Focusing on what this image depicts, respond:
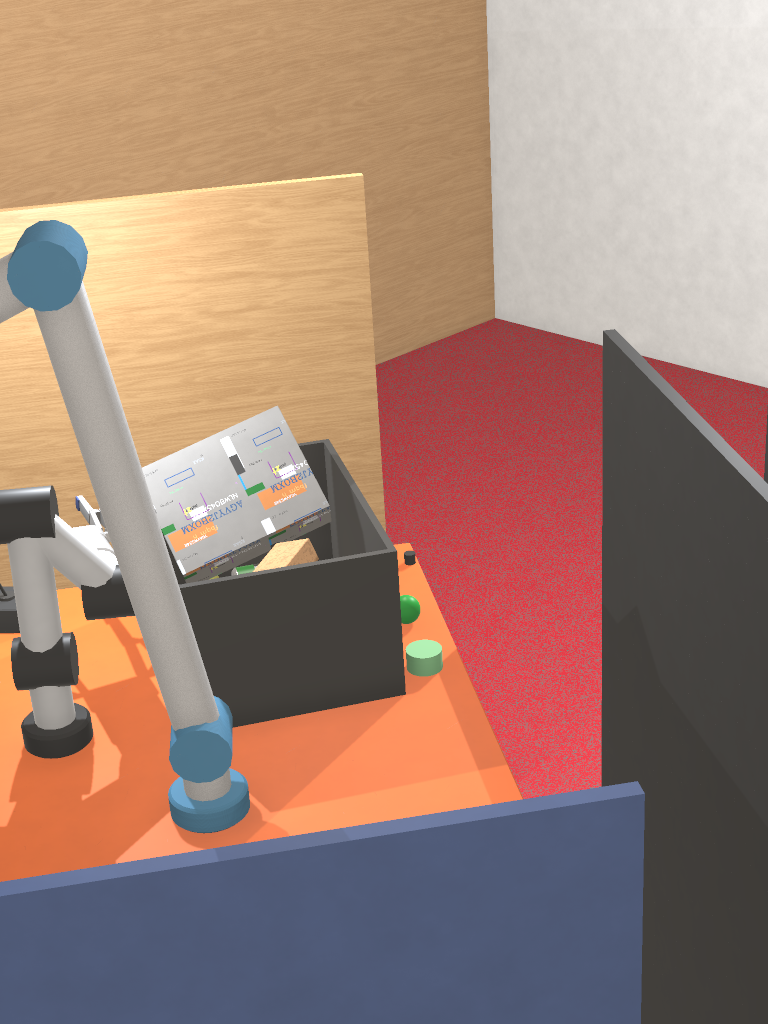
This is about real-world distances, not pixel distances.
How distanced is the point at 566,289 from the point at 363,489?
339.4 cm

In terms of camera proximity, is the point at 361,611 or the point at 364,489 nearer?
the point at 361,611

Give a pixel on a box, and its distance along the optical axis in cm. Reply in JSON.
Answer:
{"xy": [235, 496], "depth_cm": 219.6}

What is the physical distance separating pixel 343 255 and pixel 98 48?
2434 millimetres

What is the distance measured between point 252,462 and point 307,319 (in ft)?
1.808

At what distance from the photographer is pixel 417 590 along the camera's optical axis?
7.898 feet

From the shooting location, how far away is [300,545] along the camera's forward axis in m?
2.122

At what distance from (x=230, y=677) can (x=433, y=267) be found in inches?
164.27

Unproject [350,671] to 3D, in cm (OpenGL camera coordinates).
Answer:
(-4.5, -21.3, -210.5)

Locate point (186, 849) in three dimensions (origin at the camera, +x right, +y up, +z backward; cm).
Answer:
(-23.4, -40.0, -186.3)

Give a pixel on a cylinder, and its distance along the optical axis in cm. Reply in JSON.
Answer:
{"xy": [424, 658], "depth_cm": 216.9}

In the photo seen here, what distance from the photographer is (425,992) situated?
1.479m

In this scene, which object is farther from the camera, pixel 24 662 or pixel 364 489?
pixel 364 489

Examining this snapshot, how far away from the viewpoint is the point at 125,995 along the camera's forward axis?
1417 millimetres

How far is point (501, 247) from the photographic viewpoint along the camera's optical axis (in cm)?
623.0

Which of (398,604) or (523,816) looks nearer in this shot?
(523,816)

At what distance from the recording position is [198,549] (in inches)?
85.49

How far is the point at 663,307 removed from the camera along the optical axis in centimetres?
575.0

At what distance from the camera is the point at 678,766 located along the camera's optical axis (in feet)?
7.793
